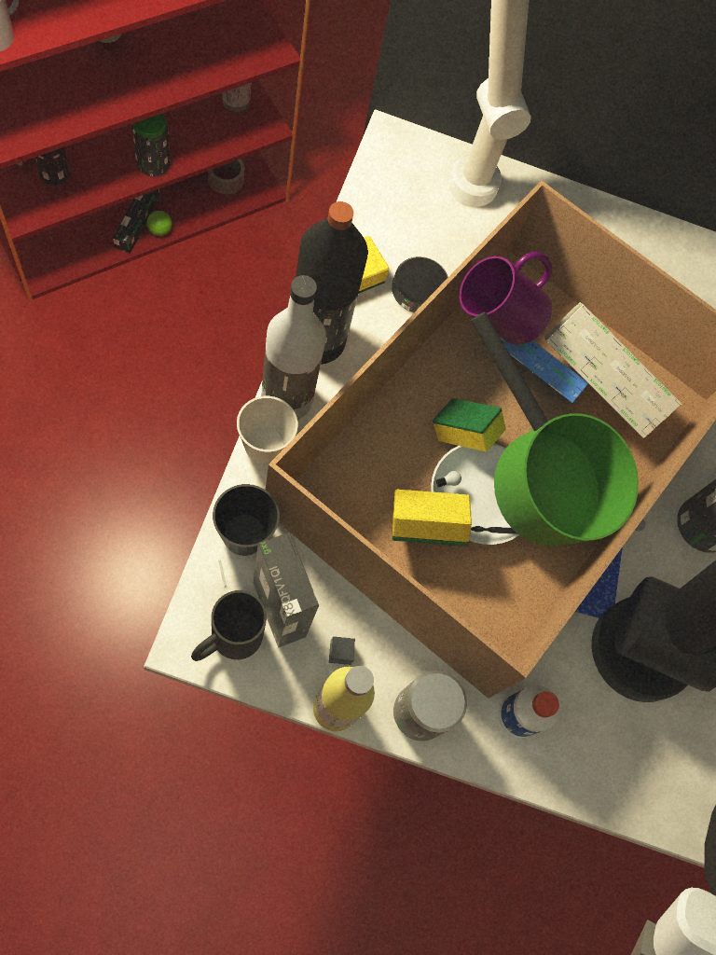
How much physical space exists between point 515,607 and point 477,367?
0.372 meters

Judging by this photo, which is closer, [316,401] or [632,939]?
[316,401]

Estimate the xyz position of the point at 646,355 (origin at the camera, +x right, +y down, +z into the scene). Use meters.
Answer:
(0.454, -0.191, 1.505)

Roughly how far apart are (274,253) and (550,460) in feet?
4.428

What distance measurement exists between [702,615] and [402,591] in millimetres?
354

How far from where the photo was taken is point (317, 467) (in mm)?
1363

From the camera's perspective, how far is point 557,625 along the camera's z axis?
1.153m

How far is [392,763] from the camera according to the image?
6.770ft

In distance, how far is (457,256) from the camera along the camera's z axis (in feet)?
5.010

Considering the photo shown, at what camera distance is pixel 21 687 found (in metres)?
2.017

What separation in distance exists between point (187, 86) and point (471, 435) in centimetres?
115.3

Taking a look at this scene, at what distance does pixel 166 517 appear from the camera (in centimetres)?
219.1

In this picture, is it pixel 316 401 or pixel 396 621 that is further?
pixel 316 401

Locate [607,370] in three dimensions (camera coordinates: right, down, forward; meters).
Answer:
(0.350, -0.150, 1.343)

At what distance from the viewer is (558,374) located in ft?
4.487

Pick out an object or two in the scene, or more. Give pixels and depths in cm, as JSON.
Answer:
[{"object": "can", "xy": [430, 706], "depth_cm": 115.7}, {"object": "cup", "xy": [266, 427], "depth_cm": 137.3}]

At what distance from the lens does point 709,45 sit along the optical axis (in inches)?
51.54

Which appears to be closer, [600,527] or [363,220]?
[600,527]
